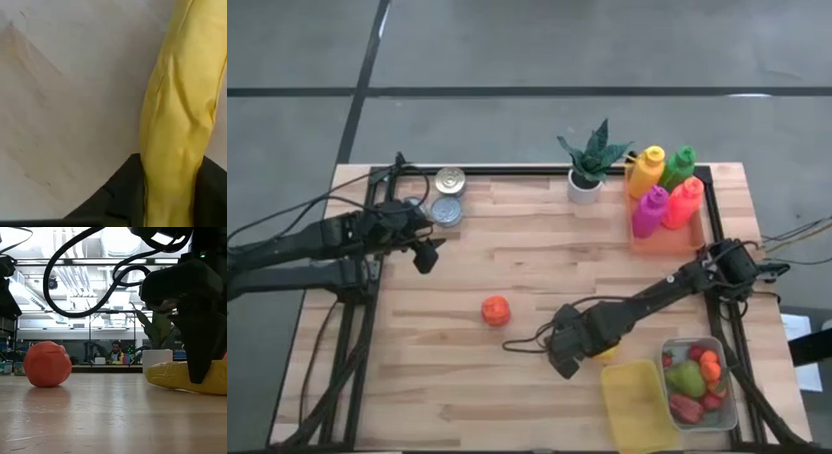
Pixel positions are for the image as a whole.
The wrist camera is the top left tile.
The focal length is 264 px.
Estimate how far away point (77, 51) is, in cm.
11.3
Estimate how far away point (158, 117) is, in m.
0.089
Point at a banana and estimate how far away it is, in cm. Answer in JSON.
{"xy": [192, 101], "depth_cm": 8.7}
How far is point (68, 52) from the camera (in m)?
0.114
